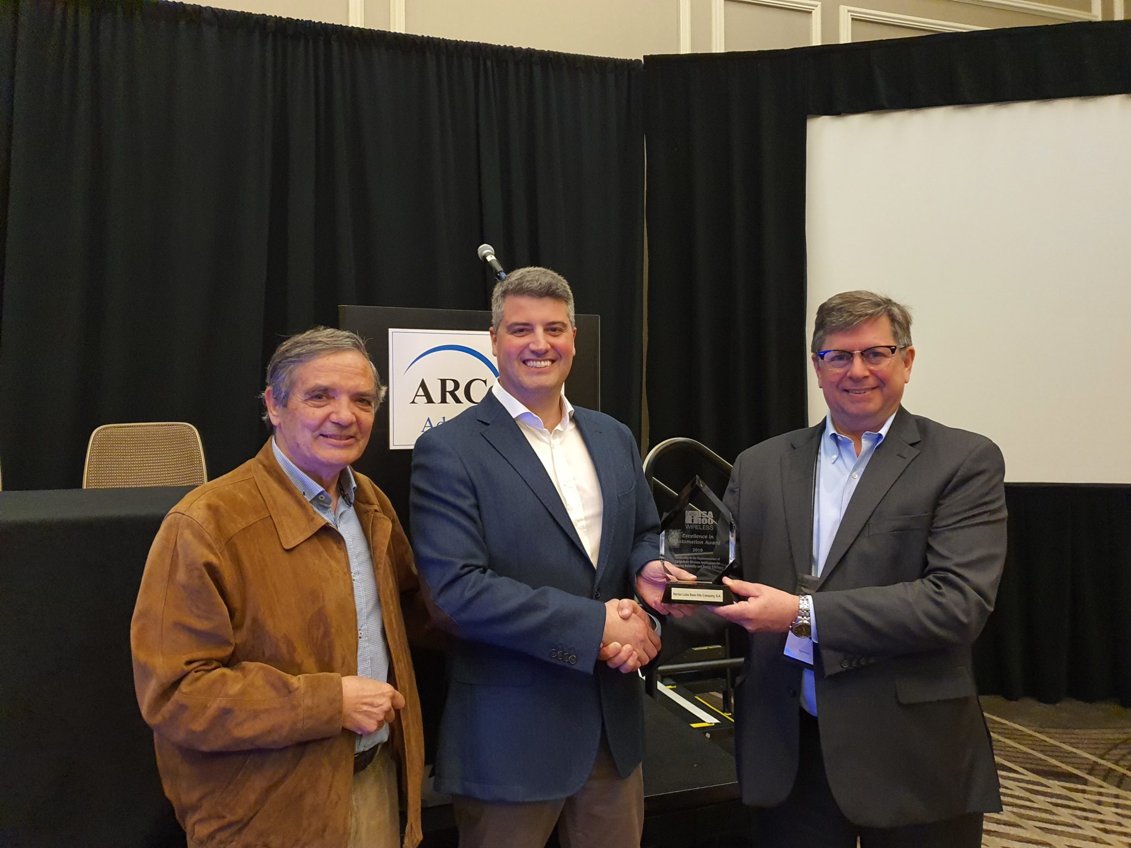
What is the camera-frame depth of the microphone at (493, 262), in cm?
248.8
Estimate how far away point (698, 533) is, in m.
1.34
